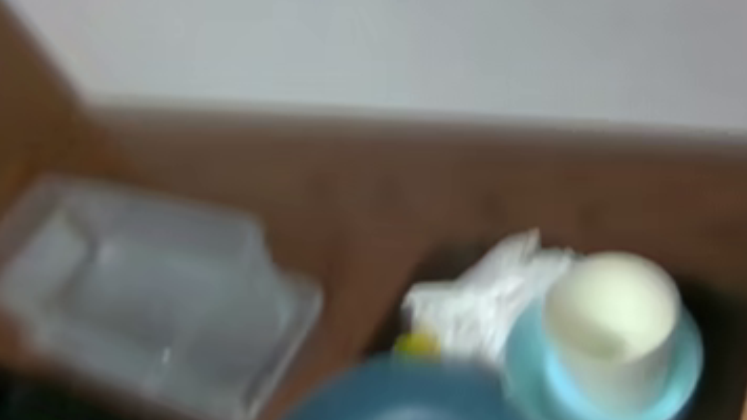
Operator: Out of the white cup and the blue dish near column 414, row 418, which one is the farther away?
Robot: The blue dish
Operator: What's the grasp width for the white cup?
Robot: About 2.8 inches
